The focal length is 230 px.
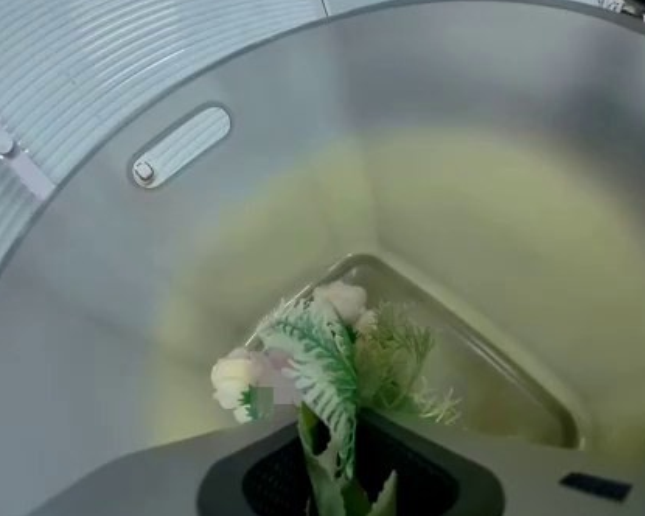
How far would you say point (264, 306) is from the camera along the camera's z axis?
0.28 m

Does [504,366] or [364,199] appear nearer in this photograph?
[504,366]

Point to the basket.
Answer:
(468, 137)

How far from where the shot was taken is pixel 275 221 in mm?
238

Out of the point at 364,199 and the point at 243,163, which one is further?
the point at 364,199

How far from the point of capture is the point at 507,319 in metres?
0.18

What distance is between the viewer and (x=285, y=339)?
4.03 inches

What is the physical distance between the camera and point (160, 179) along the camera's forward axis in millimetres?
168

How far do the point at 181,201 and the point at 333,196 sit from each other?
0.15 meters

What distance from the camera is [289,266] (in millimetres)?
272

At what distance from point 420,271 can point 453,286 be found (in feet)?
0.14

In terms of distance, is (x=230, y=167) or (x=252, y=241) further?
(x=252, y=241)

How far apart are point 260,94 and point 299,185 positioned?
0.09 metres

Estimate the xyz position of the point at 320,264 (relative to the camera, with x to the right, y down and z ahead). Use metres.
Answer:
(-0.002, 0.008, 0.291)

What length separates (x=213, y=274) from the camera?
0.23 meters

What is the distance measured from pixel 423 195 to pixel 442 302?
0.12m

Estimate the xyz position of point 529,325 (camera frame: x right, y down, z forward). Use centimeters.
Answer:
(18.8, 5.6, 16.1)

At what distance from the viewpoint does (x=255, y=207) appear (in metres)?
0.22
